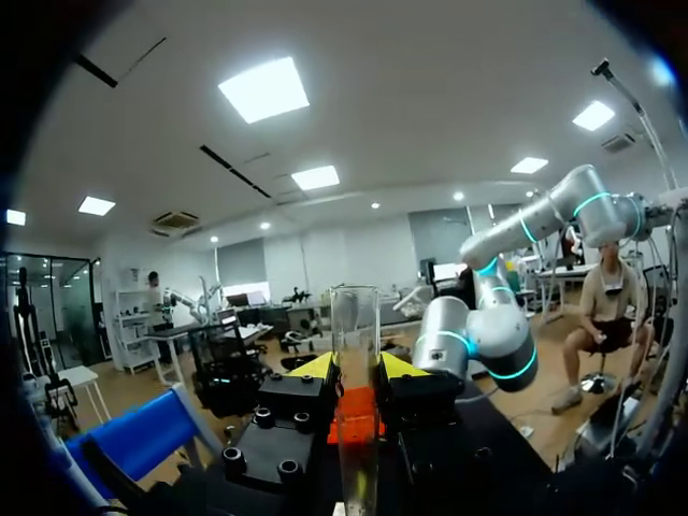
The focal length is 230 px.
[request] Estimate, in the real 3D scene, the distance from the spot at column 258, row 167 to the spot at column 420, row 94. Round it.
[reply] 2.0 meters
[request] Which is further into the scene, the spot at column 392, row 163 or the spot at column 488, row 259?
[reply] the spot at column 392, row 163
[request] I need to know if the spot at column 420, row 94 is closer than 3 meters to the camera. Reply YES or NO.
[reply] YES
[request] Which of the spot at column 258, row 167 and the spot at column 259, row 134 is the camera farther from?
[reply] the spot at column 258, row 167
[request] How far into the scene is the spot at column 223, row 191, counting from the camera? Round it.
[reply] 2.8 meters
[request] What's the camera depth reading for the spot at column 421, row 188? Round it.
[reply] 3.8 meters
